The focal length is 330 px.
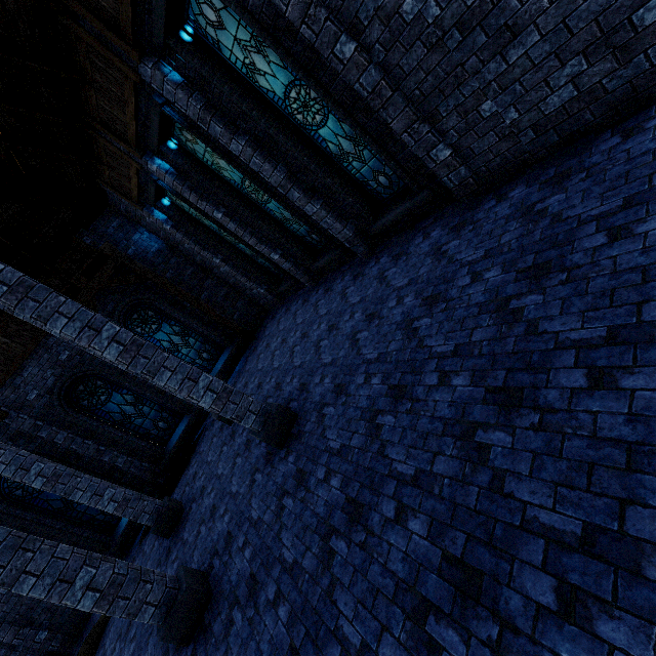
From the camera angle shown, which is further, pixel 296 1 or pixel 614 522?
pixel 296 1

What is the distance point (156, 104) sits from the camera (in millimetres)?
6816

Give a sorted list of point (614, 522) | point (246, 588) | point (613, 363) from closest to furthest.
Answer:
1. point (614, 522)
2. point (613, 363)
3. point (246, 588)

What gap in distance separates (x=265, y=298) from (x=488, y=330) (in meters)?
10.9

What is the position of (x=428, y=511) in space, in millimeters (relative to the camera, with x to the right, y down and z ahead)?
(928, 1690, 3014)

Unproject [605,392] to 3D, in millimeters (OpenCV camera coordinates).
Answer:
(2037, 471, 2410)

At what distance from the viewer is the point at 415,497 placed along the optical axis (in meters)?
3.21

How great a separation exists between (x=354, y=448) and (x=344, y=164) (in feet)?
17.7

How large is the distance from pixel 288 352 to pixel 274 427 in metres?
3.23

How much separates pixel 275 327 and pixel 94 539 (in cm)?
891

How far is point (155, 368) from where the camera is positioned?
532 cm

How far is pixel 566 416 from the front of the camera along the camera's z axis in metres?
2.53

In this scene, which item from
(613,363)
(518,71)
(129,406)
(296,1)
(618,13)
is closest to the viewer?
(613,363)

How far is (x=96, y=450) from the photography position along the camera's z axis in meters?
10.9

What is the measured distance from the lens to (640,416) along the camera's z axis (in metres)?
2.17

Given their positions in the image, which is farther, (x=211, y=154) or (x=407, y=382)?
(x=211, y=154)

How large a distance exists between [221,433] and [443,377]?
26.3 feet

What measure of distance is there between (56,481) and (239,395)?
17.9 feet

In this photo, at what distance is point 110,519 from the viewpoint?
11195mm

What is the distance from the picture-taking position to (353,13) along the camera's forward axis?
405 centimetres

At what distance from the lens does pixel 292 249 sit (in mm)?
9523

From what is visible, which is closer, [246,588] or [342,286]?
[246,588]

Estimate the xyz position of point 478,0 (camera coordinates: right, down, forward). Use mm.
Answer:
(1601, -3493, 3498)
